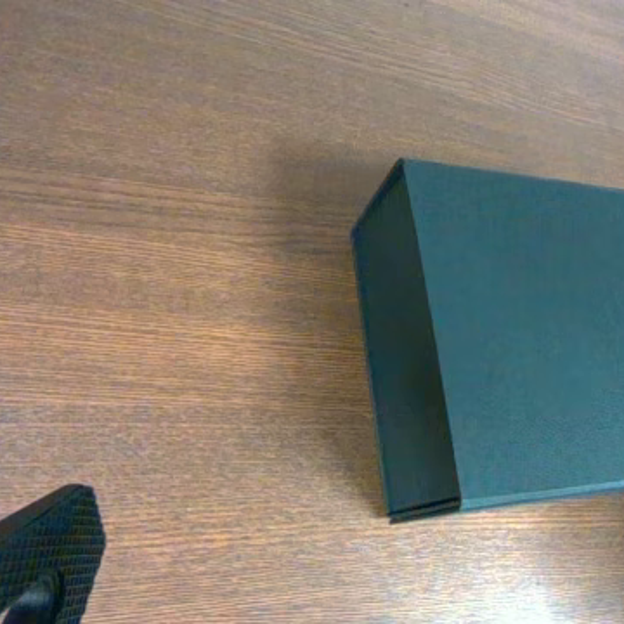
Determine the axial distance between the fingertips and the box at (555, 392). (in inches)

~6.5 inches

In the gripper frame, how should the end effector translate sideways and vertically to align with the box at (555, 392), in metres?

0.092 metres to the right, then 0.087 metres down

